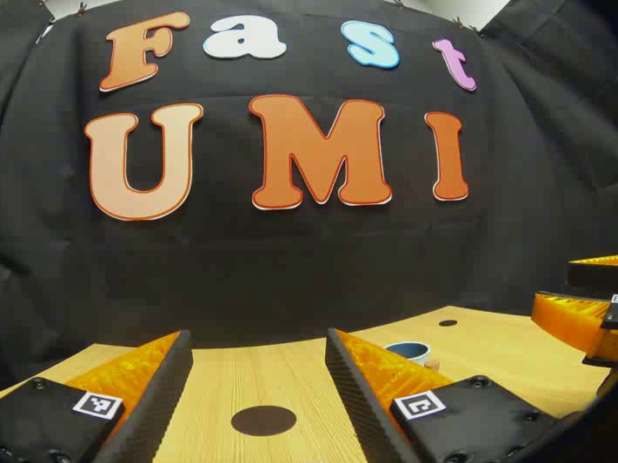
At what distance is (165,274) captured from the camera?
2.010 feet

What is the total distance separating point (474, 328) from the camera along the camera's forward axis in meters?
0.584

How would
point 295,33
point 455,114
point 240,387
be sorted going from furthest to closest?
point 455,114 → point 295,33 → point 240,387

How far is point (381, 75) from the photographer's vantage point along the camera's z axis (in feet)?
2.376

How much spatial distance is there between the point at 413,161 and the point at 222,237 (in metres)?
0.585

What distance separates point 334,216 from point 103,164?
62.1cm

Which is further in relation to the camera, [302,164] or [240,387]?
[302,164]

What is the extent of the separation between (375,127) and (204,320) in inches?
29.58

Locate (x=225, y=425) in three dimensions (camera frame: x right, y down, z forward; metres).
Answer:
(-0.103, 0.325, 0.299)

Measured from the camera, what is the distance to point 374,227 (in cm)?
73.6

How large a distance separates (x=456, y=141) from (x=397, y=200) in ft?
1.155

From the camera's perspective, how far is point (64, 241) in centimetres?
53.2

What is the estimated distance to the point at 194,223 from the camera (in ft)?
2.045

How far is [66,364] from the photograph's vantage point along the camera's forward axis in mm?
363

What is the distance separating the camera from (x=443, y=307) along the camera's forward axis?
31.97 inches

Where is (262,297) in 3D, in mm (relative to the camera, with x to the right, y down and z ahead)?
(-114, 190, 675)

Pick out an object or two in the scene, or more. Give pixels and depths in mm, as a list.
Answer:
- blue-lined cup (408,350): 396 mm
- dark round coaster (263,420): 319 mm

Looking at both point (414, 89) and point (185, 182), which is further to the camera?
point (414, 89)
